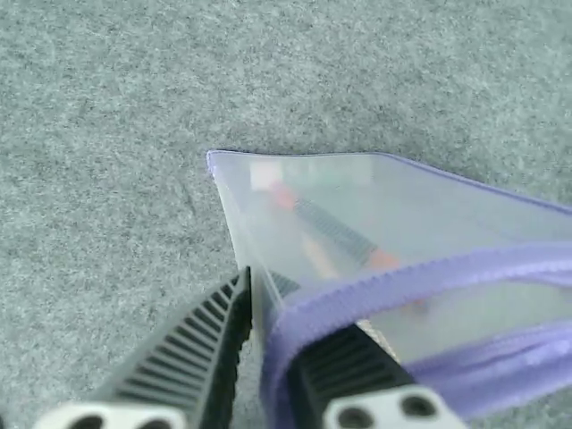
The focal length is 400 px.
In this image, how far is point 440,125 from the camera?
31.6cm

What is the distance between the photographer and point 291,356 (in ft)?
0.307

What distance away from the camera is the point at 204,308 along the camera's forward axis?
0.361ft

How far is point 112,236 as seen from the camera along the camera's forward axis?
26.7 cm

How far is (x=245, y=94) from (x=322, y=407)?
0.251 metres

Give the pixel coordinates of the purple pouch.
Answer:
(402, 215)

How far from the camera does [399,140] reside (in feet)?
1.015

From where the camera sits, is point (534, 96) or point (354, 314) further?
point (534, 96)

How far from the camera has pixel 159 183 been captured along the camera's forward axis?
10.86 inches

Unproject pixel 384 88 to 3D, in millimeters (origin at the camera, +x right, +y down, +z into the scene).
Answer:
(77, -98, 312)

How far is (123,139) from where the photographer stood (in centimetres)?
27.5

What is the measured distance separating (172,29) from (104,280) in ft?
0.591

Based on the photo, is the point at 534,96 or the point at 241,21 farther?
the point at 534,96

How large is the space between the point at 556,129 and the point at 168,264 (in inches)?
12.84

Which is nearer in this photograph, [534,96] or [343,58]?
[343,58]

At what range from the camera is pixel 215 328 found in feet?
0.337

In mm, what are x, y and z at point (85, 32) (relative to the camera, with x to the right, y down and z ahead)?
(-137, -125, 279)

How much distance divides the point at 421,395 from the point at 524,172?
1.008 ft
